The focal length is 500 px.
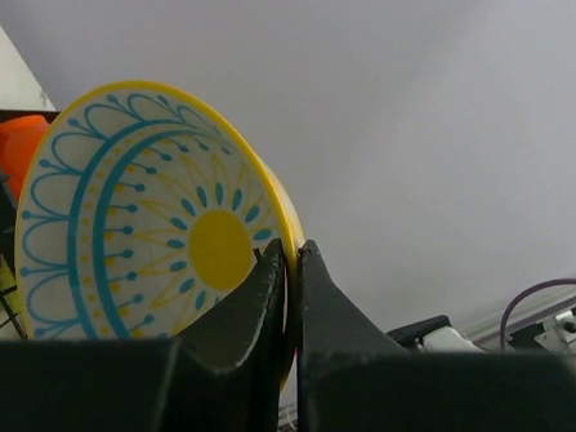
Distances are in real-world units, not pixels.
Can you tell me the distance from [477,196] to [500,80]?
0.670ft

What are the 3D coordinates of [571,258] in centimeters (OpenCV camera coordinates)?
(56.1, 8.5, 96.2)

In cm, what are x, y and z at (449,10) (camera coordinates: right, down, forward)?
(22.9, -29.2, 68.6)

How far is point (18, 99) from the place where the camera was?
0.56 m

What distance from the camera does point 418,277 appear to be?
925mm

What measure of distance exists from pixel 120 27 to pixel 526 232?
2.497ft

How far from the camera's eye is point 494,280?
3.139 ft

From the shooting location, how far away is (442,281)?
0.94m

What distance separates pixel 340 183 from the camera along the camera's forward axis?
802 mm

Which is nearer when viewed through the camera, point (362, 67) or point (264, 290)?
point (264, 290)

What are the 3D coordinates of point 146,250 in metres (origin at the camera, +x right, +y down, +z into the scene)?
(-0.057, 0.014, 0.208)

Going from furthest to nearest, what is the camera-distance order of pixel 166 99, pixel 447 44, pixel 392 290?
pixel 392 290
pixel 447 44
pixel 166 99

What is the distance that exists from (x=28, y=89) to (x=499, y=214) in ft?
2.47

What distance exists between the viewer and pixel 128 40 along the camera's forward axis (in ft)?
2.15

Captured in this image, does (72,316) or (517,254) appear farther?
(517,254)

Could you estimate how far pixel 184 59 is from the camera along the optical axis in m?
0.68

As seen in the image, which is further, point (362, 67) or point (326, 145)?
point (326, 145)

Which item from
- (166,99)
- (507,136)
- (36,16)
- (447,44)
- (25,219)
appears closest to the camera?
(166,99)

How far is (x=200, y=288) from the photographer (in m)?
0.20

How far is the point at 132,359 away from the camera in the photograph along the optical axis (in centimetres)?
3.9

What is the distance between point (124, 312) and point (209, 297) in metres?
0.03

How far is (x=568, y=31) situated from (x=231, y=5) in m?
0.51

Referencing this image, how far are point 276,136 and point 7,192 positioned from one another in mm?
537
